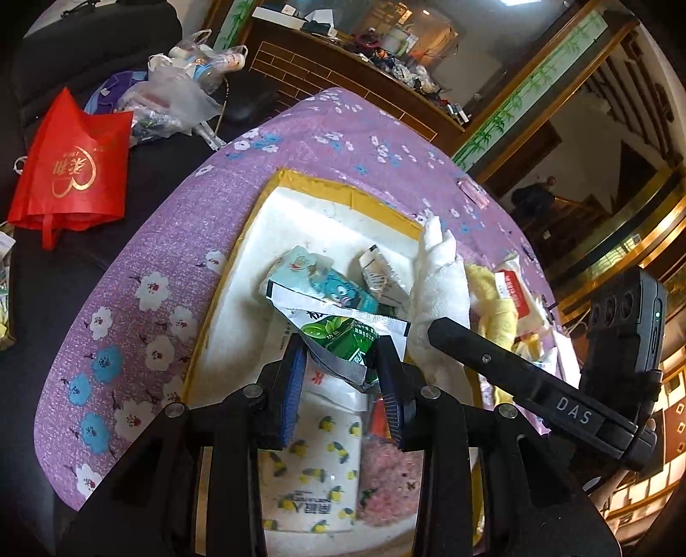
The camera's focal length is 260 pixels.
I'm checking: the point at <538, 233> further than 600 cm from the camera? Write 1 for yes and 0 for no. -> 0
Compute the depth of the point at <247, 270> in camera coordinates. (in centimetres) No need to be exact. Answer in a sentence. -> The range from the camera to the point at <247, 270> is 17 cm.
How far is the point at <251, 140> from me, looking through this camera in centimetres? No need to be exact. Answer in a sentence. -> Looking through the camera, the point at <251, 140> is about 26 cm away.
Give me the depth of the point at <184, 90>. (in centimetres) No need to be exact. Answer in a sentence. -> Along the camera's viewing axis, the point at <184, 90> is 53 cm out.
